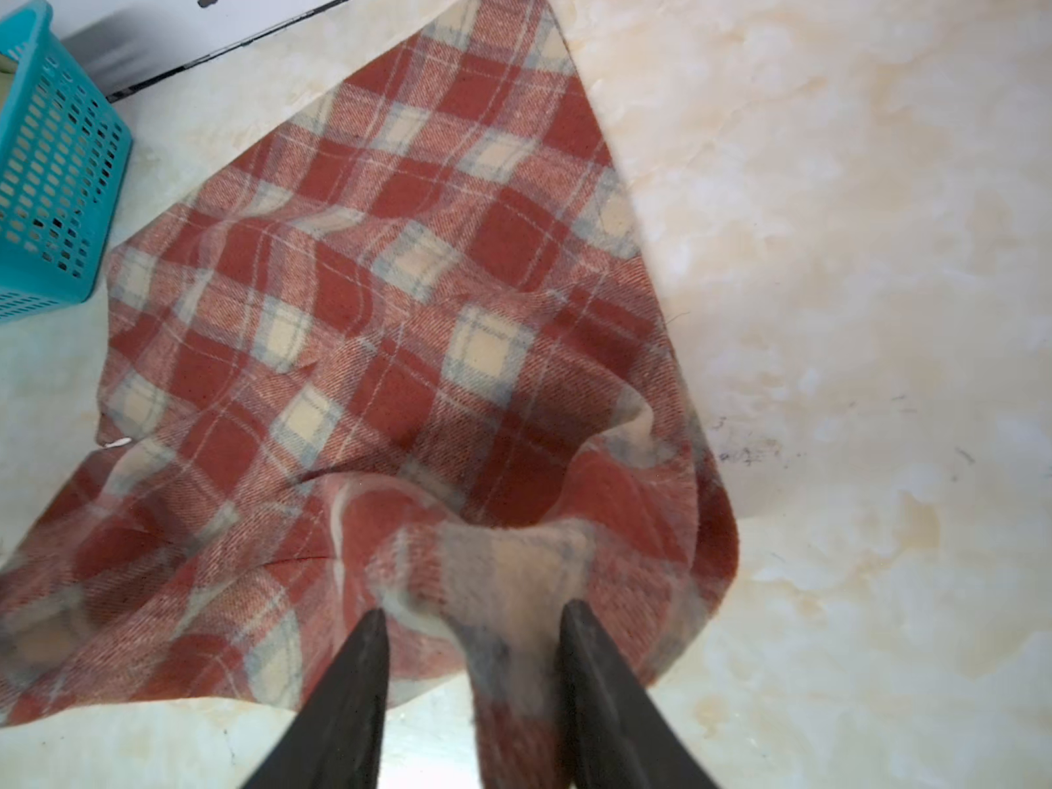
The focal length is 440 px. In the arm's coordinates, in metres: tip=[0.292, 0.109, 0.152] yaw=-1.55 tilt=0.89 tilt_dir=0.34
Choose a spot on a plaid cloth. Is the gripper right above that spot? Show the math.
Plaid cloth: pixel (396, 398)
Spot straight below the gripper: (570, 586)
Offset right in the picture ≈ -0.089 m
Offset up in the picture ≈ 0.093 m
Picture right, in the arm's axes = (cos(yaw), sin(yaw)) = (cos(-1.55), sin(-1.55)) = (0.021, -1.000)
Picture up, in the arm's axes = (-sin(yaw), cos(yaw)) = (1.000, 0.021)
Move = offset right · picture right + offset up · picture up = -0.089 · (0.021, -1.000) + 0.093 · (1.000, 0.021) = (0.091, 0.091) m
New position = tip + move = (0.292, 0.109) + (0.091, 0.091) = (0.383, 0.200) m
Length of the move = √(0.091² + 0.091²) = 0.129 m
Lined up (within 0.02 m)? 0.129 ≥ 0.02, so no
